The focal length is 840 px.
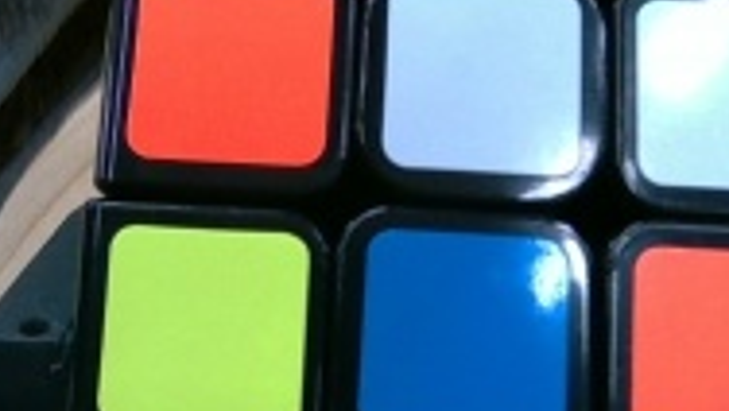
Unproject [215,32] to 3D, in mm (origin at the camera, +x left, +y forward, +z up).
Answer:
(12, 69, 14)

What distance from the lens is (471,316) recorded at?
0.068 meters

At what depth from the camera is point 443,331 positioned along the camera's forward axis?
6.7 centimetres

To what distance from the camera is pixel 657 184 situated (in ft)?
0.228

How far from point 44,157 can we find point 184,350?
0.180 m

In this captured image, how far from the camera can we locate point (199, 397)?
0.219ft

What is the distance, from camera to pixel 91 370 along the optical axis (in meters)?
0.067

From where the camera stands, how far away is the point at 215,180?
0.225ft

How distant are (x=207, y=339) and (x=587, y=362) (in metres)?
0.030

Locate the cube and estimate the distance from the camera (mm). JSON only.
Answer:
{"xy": [482, 118], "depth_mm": 70}

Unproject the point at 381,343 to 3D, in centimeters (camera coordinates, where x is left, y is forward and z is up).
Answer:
(-0.1, 6.7, -1.1)

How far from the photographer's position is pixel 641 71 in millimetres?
71

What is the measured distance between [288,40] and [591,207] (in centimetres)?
2.9

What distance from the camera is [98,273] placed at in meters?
0.068
